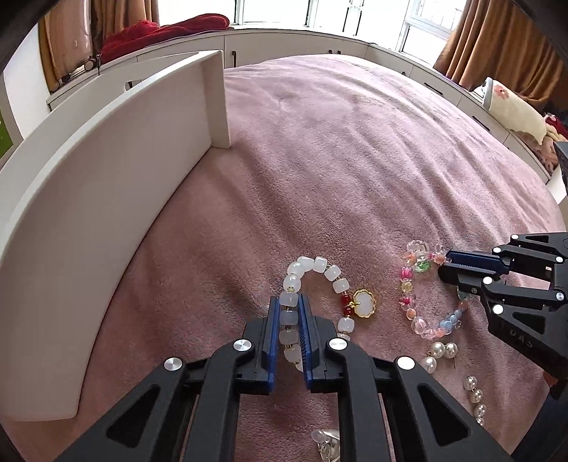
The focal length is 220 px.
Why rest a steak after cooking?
Resting lets the juices settle back into the meat, so less runs out when you cut it.
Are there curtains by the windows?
Yes, brown ones.
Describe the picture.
A black gripper reaches over beaded jewelry on a pinkish fabric surface, with a white panel on the left, another black robotic gripper on the right, and windows behind.
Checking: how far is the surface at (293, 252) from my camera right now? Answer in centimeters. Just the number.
14.5
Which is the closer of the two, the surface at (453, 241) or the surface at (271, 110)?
surface at (453, 241)
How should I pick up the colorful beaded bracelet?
Grip it gently and lift it slowly so the string doesn't snap or snag.
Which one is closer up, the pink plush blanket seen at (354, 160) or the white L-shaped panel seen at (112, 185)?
white L-shaped panel
